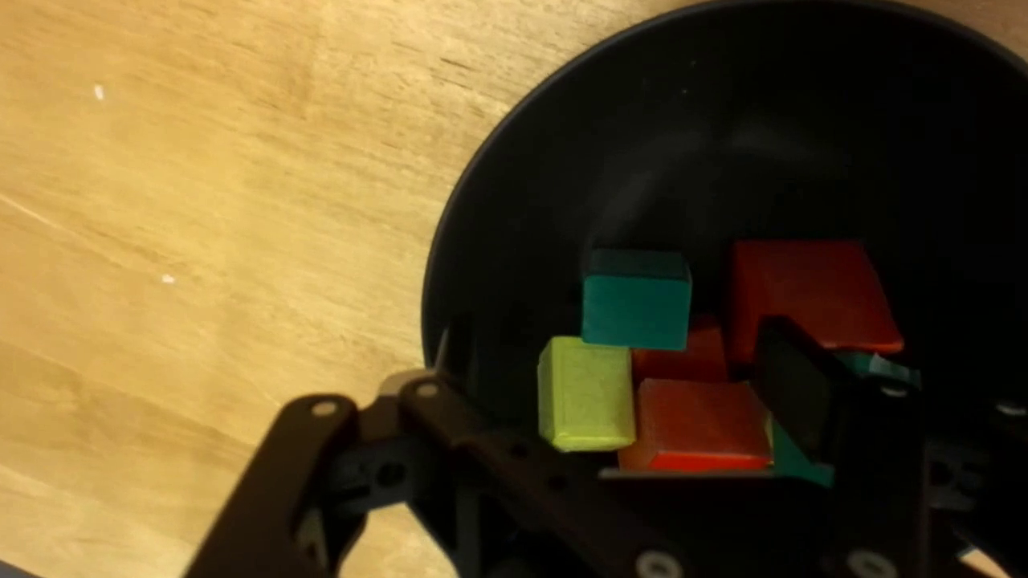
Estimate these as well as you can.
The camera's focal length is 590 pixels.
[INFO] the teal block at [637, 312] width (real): 34 mm
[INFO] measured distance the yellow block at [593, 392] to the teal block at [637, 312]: 29 mm
